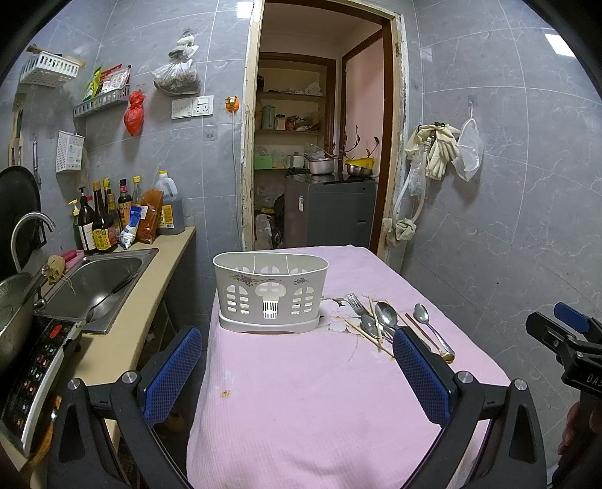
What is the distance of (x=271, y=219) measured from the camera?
6.524 ft

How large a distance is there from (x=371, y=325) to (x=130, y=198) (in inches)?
38.24

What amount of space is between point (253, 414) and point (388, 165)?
117.3 cm

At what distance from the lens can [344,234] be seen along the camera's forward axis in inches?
59.76

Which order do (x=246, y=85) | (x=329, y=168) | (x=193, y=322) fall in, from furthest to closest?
(x=329, y=168) > (x=193, y=322) > (x=246, y=85)

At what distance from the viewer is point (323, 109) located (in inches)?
75.10

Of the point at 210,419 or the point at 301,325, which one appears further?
the point at 301,325

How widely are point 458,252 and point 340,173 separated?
1036 mm

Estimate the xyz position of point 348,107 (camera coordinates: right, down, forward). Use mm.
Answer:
(452, -1365, 1667)

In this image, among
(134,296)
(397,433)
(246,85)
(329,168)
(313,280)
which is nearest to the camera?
(397,433)

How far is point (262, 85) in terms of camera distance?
5.508ft

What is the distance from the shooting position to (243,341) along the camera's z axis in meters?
0.378

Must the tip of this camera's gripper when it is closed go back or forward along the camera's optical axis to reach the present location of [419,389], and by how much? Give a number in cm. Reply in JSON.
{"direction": "back", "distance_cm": 5.6}

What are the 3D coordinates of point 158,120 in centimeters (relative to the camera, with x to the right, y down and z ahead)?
(-55.6, -56.5, 67.0)

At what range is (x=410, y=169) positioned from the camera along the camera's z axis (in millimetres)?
978

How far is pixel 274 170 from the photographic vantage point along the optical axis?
2.031m

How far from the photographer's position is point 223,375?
308 millimetres

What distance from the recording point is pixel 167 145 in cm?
73.0

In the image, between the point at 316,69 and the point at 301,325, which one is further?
the point at 316,69

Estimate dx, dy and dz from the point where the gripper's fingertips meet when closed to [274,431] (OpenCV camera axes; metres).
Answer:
(-0.029, 0.177, 0.101)

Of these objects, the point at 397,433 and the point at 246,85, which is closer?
the point at 397,433

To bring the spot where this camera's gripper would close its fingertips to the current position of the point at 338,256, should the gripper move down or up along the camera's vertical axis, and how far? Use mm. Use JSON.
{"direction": "up", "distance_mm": 52}

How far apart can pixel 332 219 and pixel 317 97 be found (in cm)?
139.4

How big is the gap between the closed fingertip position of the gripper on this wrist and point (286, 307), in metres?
0.250

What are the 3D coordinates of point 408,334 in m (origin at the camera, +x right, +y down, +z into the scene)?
(0.051, 0.034, 0.095)

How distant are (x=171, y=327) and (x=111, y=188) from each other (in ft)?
2.307

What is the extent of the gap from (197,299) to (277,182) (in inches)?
55.10
